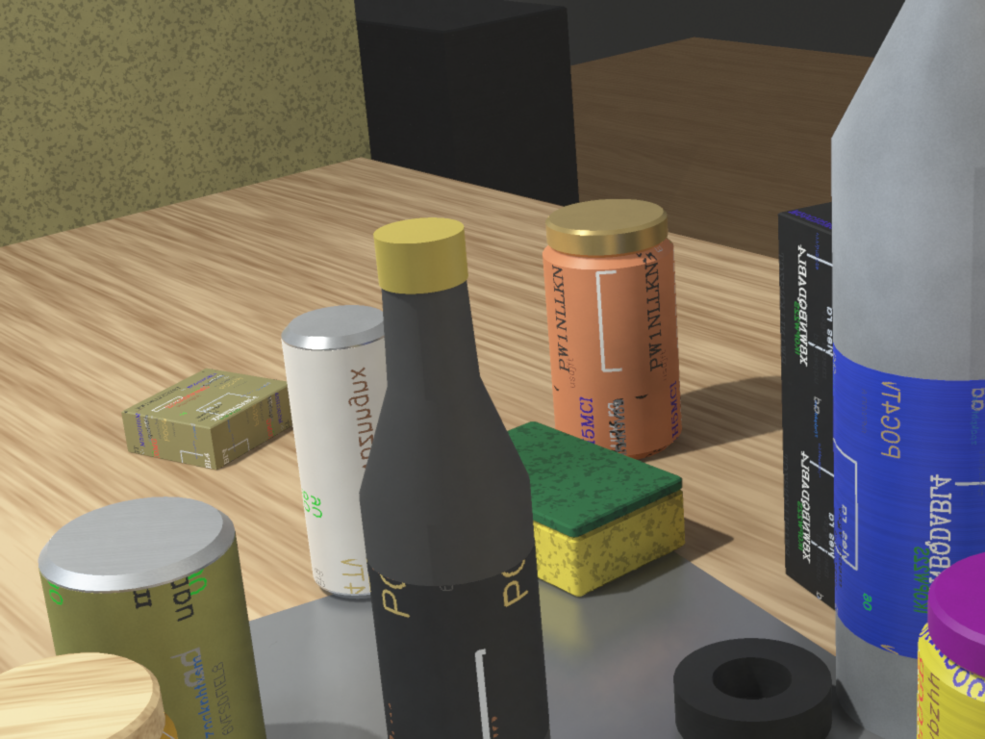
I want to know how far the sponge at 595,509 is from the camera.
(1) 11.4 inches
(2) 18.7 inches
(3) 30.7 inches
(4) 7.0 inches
(3) 30.7 inches
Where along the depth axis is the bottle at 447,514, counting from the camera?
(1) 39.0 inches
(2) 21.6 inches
(2) 21.6 inches
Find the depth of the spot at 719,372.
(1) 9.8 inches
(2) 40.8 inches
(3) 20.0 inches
(2) 40.8 inches
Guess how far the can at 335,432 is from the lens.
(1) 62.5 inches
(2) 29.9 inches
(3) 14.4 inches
(2) 29.9 inches
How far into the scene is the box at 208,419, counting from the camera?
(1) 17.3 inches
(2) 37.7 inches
(2) 37.7 inches
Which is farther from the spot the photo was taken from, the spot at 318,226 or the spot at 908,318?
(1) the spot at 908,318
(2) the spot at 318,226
(2) the spot at 318,226
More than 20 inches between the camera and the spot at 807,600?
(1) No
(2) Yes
(2) Yes
